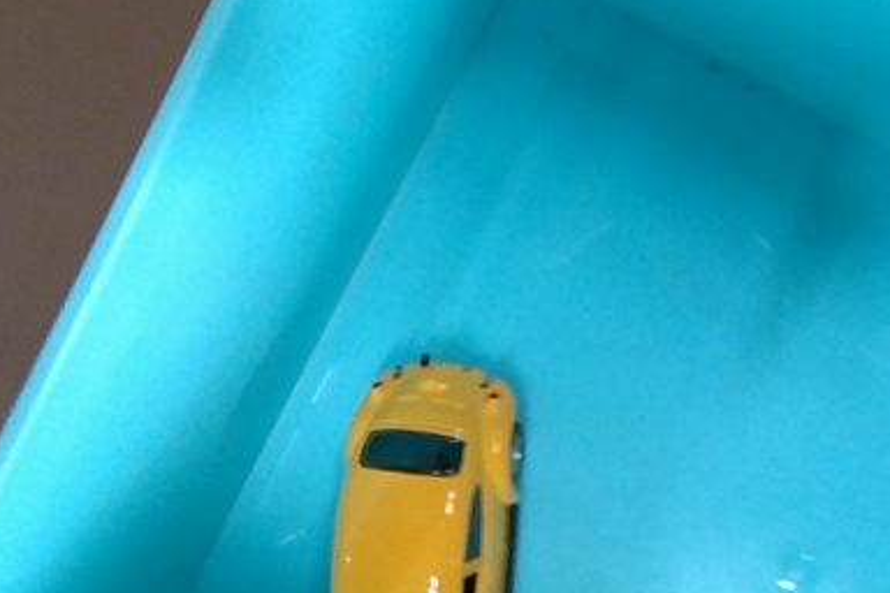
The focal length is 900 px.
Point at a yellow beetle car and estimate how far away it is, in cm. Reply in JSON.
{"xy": [434, 450], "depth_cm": 22.8}
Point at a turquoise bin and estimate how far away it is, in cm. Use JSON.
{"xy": [867, 246], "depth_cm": 23.7}
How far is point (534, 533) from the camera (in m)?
0.254
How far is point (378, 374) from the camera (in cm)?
26.0
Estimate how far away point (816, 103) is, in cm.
23.7
